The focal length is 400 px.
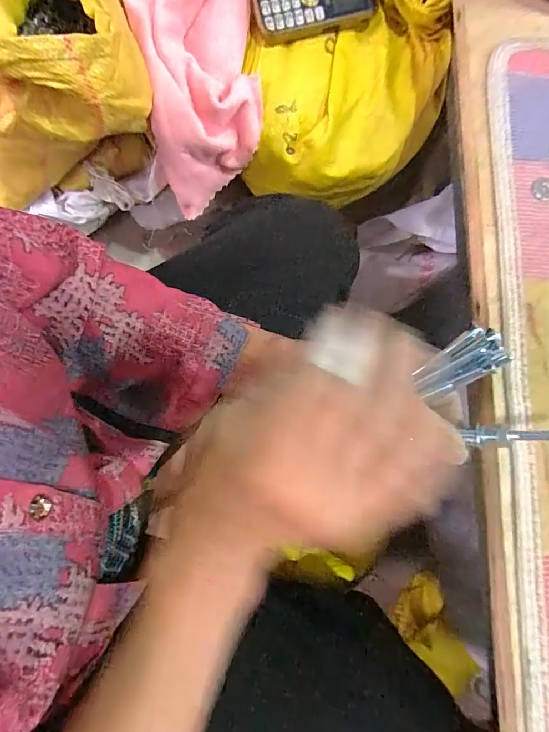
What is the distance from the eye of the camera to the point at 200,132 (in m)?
0.397

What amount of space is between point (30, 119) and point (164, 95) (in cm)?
14.5

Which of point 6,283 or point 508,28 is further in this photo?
point 508,28

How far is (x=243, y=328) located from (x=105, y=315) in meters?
0.109

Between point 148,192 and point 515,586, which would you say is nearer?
point 515,586

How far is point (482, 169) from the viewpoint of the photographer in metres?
0.346

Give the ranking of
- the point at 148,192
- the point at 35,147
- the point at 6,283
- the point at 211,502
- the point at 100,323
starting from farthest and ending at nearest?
the point at 148,192 > the point at 35,147 > the point at 100,323 > the point at 6,283 > the point at 211,502

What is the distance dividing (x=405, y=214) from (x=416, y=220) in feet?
0.061

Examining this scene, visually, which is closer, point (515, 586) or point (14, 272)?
point (14, 272)

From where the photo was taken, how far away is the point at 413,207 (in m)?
0.523

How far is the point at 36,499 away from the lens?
23.3cm

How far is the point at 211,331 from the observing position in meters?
0.295

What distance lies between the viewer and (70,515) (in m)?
0.250

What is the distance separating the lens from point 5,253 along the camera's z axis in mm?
244

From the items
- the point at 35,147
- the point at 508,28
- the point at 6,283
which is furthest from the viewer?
the point at 35,147

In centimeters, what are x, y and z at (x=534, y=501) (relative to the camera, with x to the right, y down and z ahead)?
(18.1, 9.3, 31.1)

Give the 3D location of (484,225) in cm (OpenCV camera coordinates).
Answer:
(17.0, -11.7, 33.9)

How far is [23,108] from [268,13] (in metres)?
0.269

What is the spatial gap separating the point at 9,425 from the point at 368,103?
460 millimetres

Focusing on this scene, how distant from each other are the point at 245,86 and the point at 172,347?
30.1 centimetres

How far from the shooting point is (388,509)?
0.662ft

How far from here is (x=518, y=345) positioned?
321 millimetres

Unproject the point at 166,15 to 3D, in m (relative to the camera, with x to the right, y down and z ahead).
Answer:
(-0.104, -0.332, 0.348)
